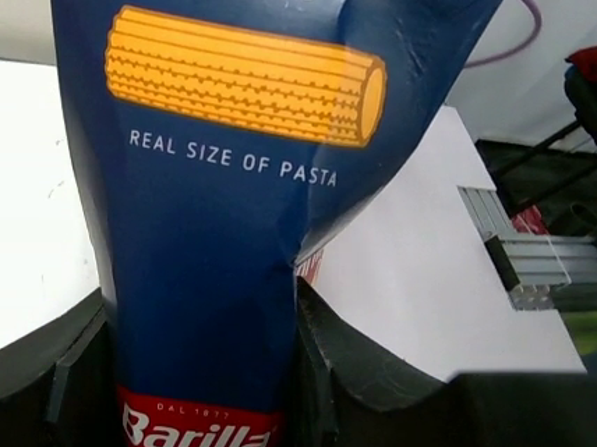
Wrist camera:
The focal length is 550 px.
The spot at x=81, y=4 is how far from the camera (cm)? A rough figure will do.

Approx. 9 centimeters.

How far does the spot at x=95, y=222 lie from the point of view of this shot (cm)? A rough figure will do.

Approx. 10 centimeters.

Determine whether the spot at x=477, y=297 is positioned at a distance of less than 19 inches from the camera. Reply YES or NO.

NO.

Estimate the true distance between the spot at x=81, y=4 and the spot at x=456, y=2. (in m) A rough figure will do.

Approx. 0.06 meters.

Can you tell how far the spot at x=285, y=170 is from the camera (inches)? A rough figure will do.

Approx. 4 inches.

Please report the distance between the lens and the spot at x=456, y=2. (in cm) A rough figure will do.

Approx. 9 centimeters.

